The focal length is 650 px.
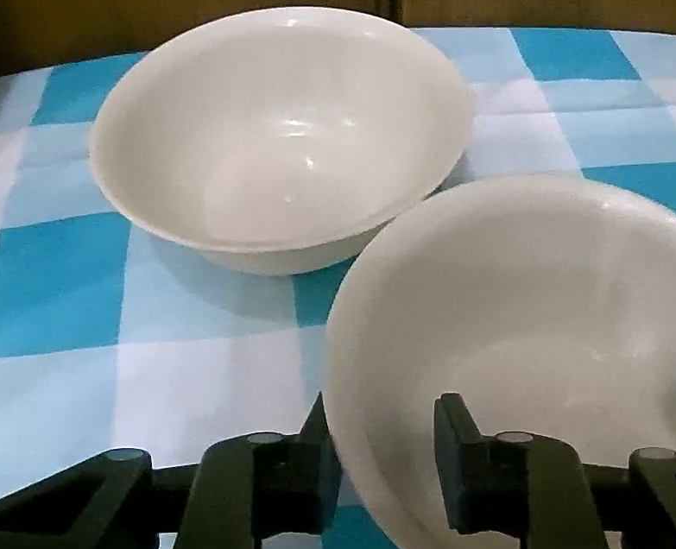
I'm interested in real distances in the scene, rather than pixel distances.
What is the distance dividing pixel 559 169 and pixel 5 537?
21.3 centimetres

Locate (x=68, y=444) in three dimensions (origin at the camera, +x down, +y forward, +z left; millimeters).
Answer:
(48, 169, 77)

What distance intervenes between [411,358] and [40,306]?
125mm

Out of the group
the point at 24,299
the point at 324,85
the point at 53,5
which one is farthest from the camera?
the point at 53,5

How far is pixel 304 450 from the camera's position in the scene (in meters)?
0.10

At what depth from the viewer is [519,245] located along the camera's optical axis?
0.508 ft

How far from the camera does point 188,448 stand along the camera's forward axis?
168mm

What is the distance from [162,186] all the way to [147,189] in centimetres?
1.1

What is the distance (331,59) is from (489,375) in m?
0.13

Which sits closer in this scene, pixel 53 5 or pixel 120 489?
pixel 120 489

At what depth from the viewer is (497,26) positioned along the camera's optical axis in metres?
0.29

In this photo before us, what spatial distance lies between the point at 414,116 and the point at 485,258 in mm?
75

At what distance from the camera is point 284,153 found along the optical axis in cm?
23.0

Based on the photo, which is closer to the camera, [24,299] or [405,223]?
[405,223]

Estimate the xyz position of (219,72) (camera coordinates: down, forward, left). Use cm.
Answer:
(-7.0, 21.4, 4.2)

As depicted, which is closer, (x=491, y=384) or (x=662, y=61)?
(x=491, y=384)

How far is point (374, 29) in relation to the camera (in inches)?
8.47

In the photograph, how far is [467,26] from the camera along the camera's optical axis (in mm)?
287

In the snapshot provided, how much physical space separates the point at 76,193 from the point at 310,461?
0.17 m

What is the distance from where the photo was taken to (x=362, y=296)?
0.14 metres

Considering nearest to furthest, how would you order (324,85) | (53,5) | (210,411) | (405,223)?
1. (405,223)
2. (210,411)
3. (324,85)
4. (53,5)

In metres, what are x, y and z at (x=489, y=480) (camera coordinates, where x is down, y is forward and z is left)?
(0.032, 0.093, -0.023)

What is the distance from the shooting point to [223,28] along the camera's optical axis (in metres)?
0.21
